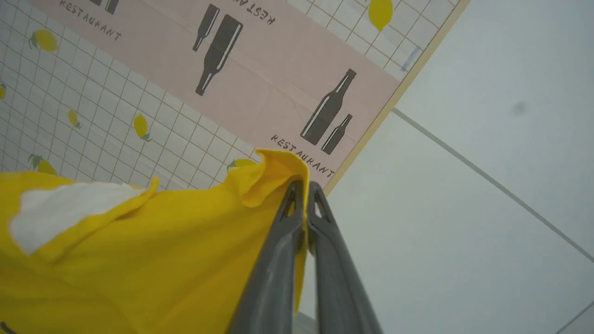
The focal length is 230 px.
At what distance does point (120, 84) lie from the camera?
53.5 cm

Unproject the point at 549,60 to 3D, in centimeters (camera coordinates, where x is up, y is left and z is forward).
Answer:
(30.2, -71.6, 61.9)

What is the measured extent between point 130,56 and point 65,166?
0.369 m

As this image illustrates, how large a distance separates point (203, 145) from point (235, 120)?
0.104 metres

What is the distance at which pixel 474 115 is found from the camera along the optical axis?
0.672 meters

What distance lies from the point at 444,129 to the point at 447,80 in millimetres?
140

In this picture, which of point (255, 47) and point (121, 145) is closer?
point (255, 47)

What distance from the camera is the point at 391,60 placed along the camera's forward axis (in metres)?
0.483

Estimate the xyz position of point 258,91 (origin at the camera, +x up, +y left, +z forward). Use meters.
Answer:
(0.168, 0.090, 0.518)

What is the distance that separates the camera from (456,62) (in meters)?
0.638

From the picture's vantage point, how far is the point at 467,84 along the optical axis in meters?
0.651

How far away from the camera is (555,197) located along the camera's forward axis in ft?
2.372

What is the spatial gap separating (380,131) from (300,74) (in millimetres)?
328

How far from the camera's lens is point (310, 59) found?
1.618 ft

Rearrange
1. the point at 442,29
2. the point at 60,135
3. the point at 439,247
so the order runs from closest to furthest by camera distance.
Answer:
the point at 442,29
the point at 60,135
the point at 439,247

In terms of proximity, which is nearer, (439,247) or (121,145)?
(121,145)

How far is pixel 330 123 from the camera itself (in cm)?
52.5

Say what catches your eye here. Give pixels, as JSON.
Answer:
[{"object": "yellow shirt", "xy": [139, 251]}]
